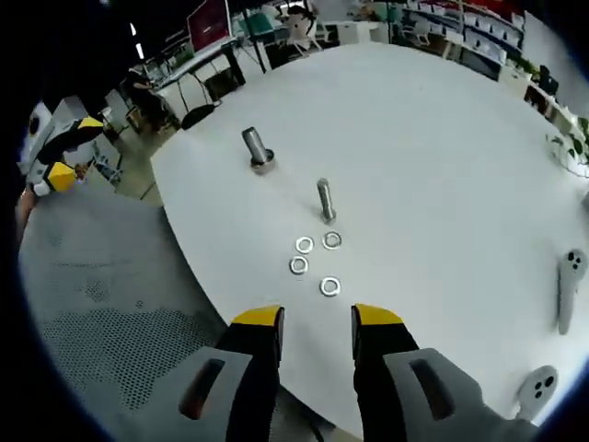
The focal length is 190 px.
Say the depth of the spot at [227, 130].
35.4 cm
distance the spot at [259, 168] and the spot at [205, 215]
10.1 cm
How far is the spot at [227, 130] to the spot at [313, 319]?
38.4 cm
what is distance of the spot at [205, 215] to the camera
24.5 cm
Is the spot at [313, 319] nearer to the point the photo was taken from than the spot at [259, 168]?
yes
